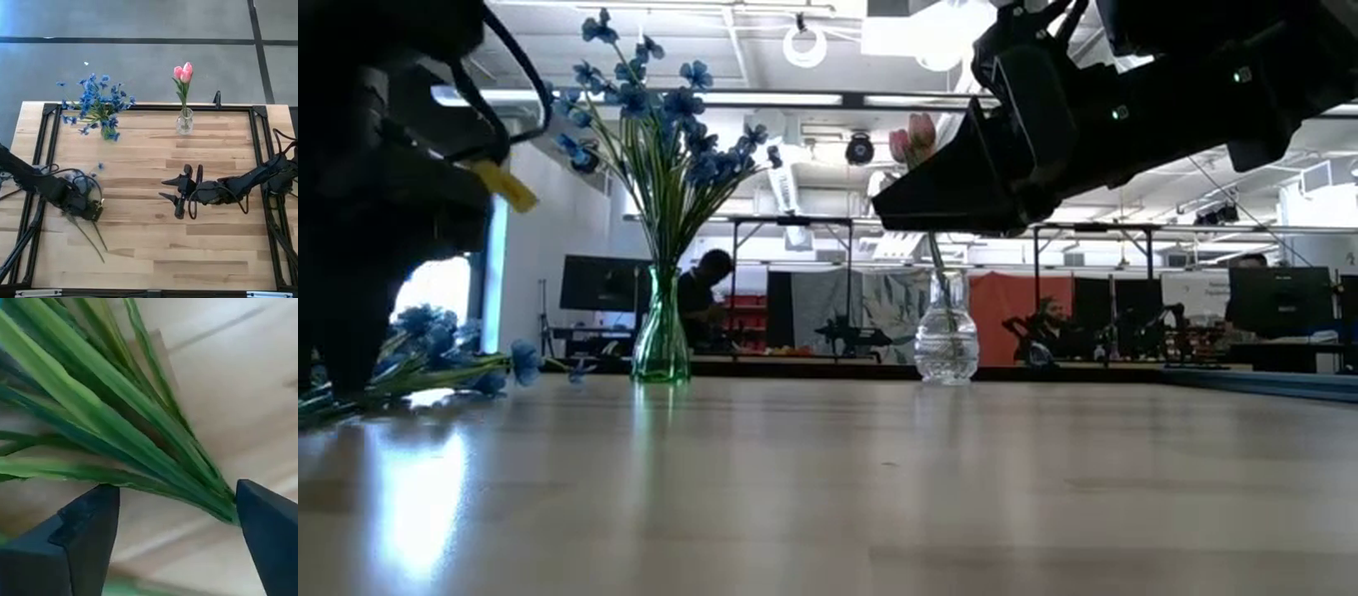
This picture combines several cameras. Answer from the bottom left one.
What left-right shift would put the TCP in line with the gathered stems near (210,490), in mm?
right 11mm
